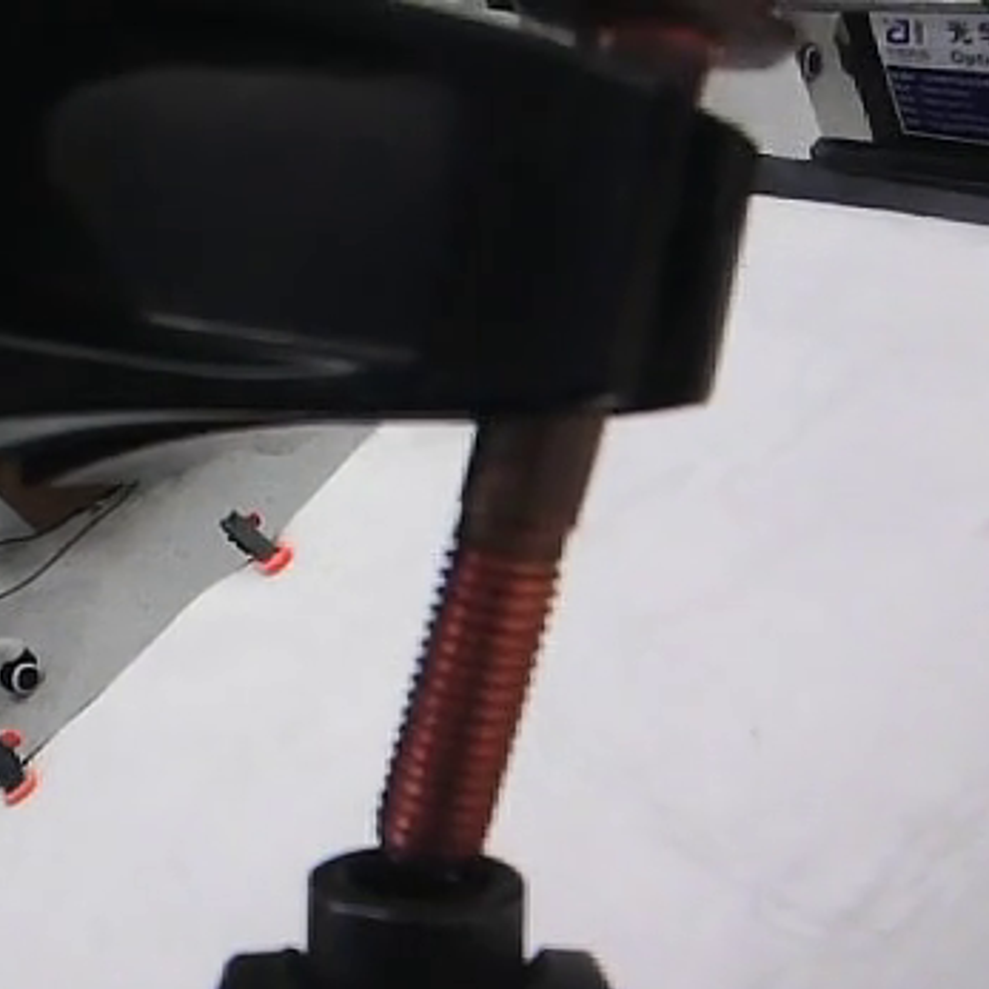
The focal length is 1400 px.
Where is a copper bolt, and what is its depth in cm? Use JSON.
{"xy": [534, 463], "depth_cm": 10.3}
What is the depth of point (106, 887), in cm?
58.1
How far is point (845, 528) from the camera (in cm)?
50.9
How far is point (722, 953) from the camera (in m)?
0.42
